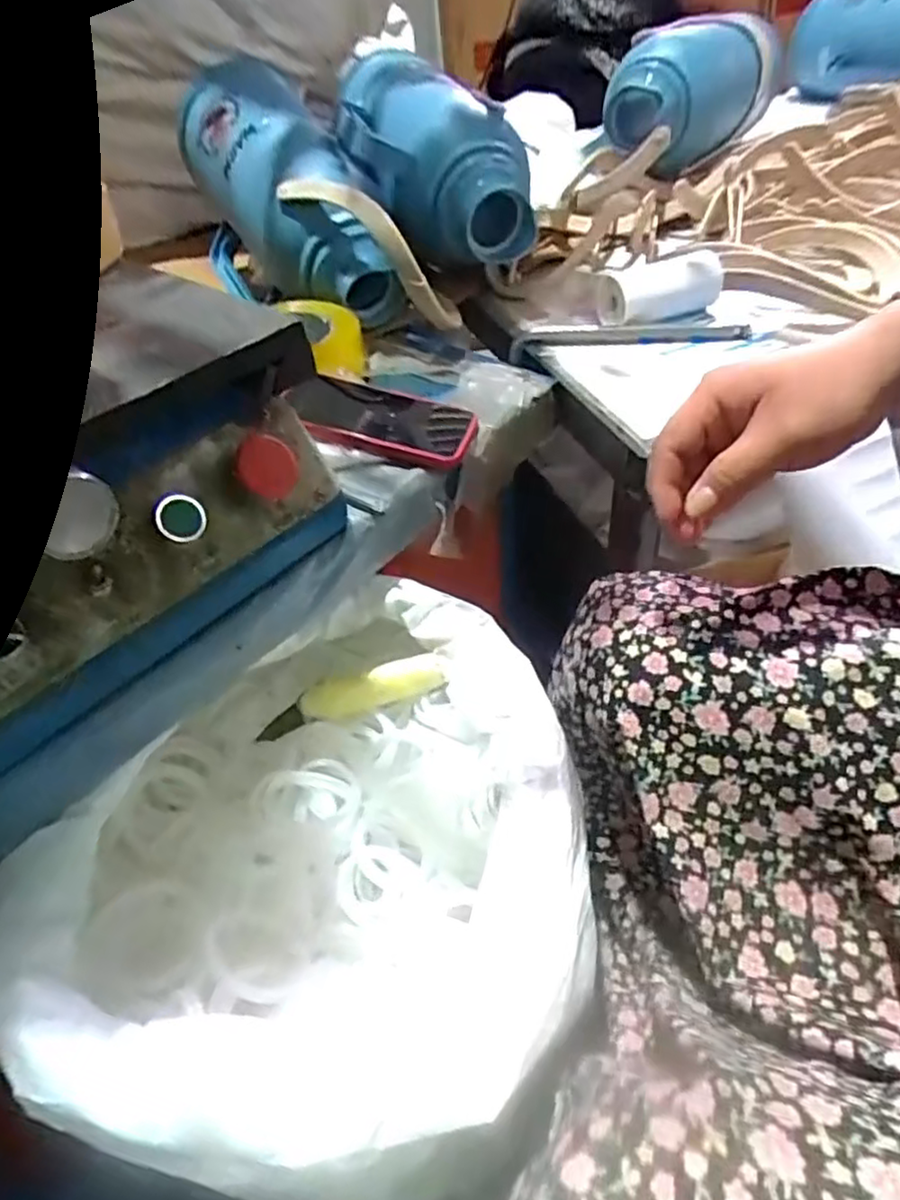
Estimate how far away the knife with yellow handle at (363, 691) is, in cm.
55.9
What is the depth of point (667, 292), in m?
0.67
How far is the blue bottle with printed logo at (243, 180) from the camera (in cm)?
74.3
